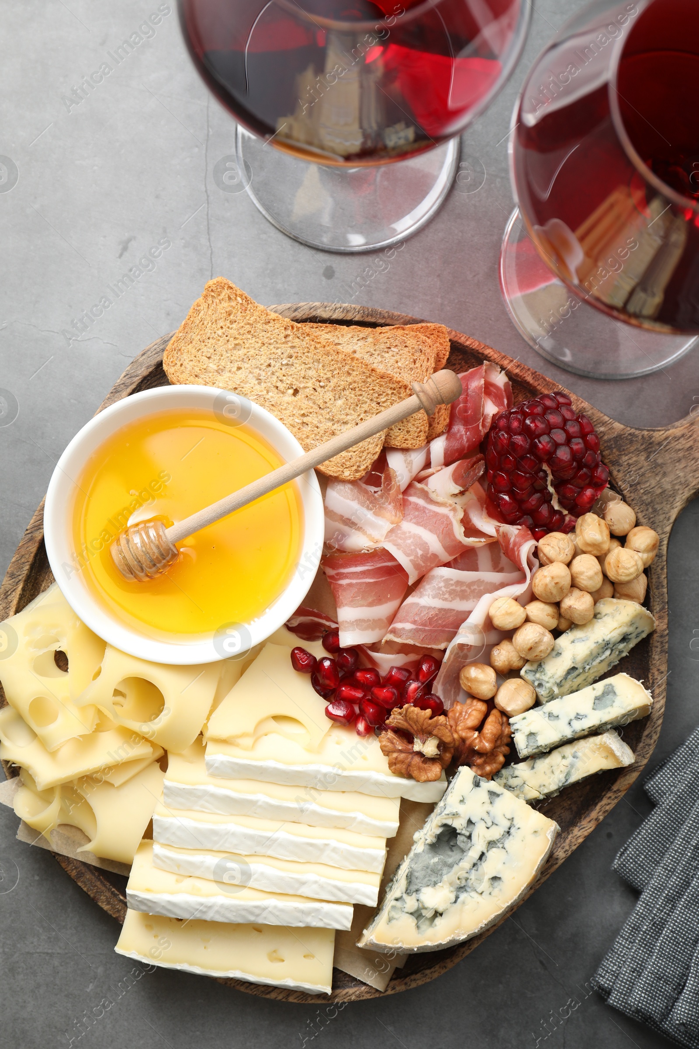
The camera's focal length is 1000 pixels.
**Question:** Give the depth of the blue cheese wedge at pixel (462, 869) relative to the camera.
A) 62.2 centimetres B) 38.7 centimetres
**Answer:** B

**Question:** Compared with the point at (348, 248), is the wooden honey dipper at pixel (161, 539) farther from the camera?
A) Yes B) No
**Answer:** B

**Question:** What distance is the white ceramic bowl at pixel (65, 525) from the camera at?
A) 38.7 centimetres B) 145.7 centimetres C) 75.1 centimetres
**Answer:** A

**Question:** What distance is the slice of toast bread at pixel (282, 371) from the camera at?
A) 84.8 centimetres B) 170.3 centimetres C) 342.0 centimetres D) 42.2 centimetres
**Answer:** D

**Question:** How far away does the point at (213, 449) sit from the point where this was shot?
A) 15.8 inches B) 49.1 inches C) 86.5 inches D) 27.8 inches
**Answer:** A

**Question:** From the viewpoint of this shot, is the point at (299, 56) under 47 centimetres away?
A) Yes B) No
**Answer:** A

